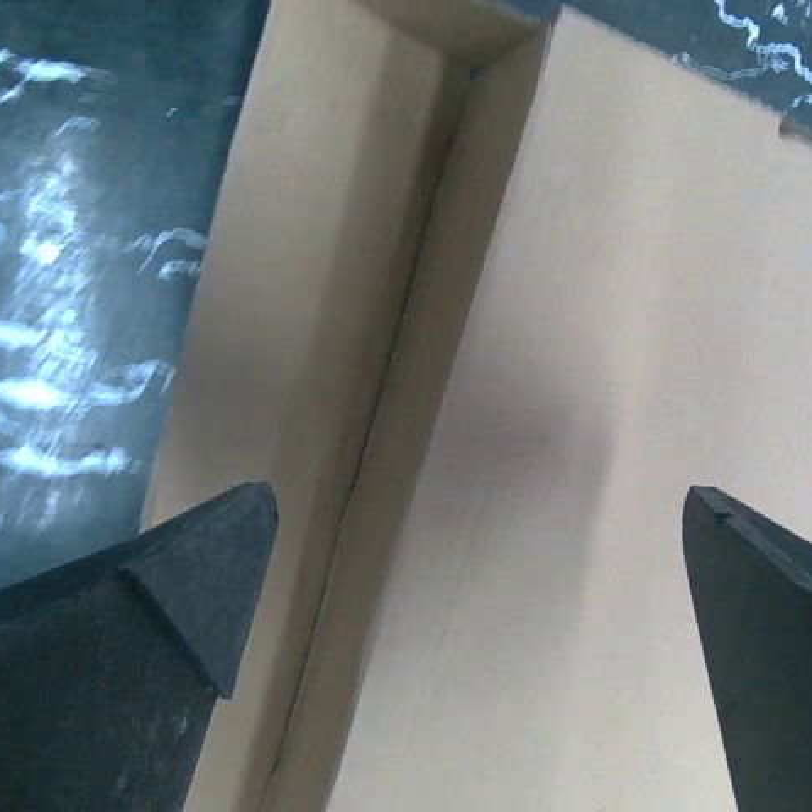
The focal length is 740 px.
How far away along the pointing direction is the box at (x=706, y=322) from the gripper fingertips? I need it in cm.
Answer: Around 4.9 cm
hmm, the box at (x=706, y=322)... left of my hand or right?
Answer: Right
